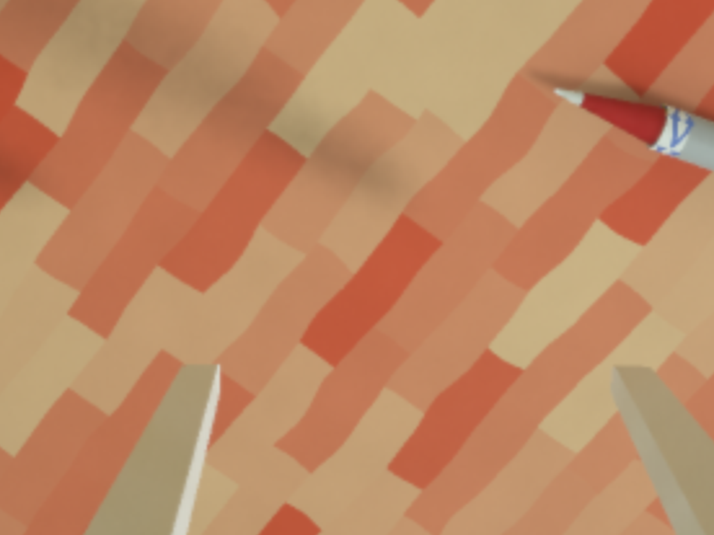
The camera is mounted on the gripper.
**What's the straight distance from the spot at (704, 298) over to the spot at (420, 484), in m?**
About 0.074 m

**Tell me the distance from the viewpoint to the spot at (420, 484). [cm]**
About 22.1 cm

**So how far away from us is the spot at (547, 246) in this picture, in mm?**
About 198 mm

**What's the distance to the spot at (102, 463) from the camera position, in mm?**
About 219 mm

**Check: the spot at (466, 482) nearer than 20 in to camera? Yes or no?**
Yes

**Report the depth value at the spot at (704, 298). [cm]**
About 20.3 cm

